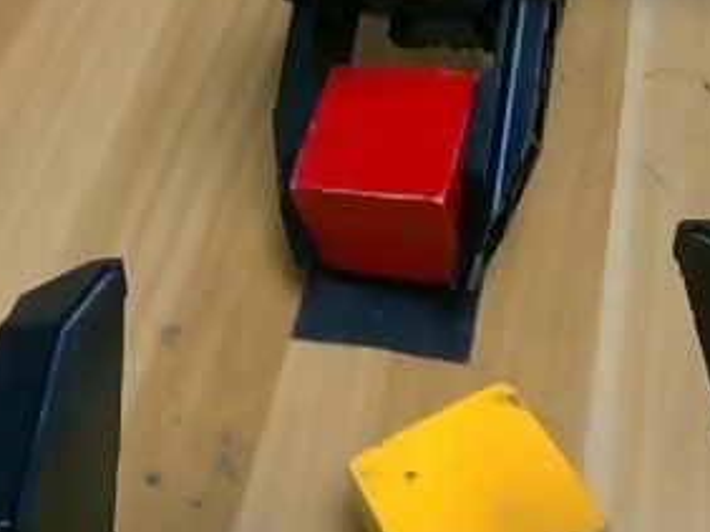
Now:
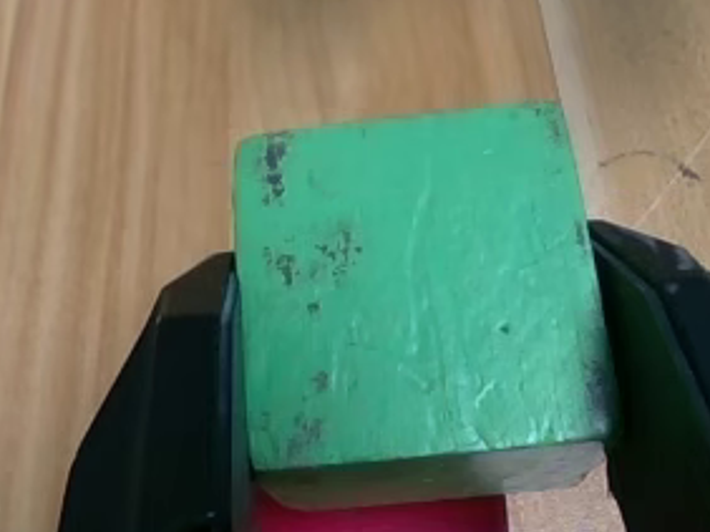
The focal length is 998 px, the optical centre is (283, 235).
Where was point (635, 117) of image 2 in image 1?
[681, 48]
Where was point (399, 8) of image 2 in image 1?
out of view
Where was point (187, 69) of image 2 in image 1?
out of view
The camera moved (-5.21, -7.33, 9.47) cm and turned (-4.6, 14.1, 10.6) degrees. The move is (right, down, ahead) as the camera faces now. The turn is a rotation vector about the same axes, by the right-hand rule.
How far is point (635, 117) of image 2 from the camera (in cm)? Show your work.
Same point in image 1: (681, 48)
Lens distortion: small
Corrected for the turn = (681, 48) rotated by (4.6, -14.1, -10.6) degrees = (377, -68)
Shift in x = 377 - 635 = -258 px
Pixels from centre = 377 - 283 = 94 px
Depth = (focal length · move right - pixels from centre · move ahead) / shift = (998 · (-5.21) - 94 · 9.47) / (-258) = (-5199.58 - 890.18) / (-258) = -6089.76 / (-258) = 23.6 cm
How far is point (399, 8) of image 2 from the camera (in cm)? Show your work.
Same point in image 1: out of view, so can't triangulate
Depth ≈ 26.0 cm
